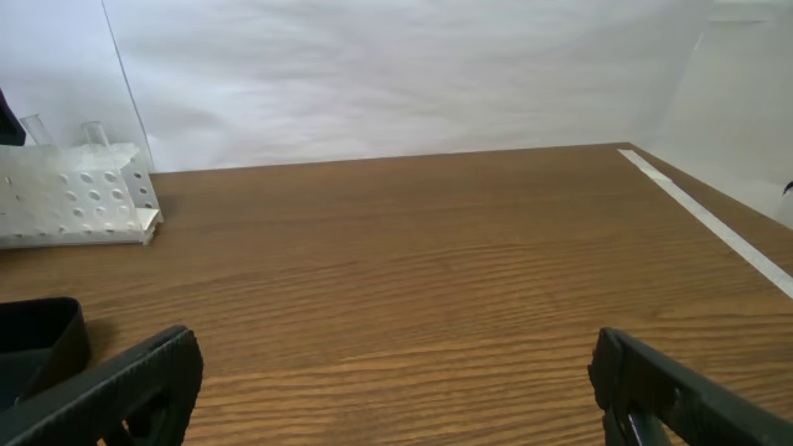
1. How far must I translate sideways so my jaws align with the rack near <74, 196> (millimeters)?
About 338 mm to the left, I think.
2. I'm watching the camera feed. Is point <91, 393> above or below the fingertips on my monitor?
Point <91, 393> appears below the fingertips in the picture.
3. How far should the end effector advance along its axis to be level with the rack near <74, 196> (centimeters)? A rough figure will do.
Roughly 26 cm ahead of the tips.
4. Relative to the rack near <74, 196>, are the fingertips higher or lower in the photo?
The fingertips are lower in the photo.
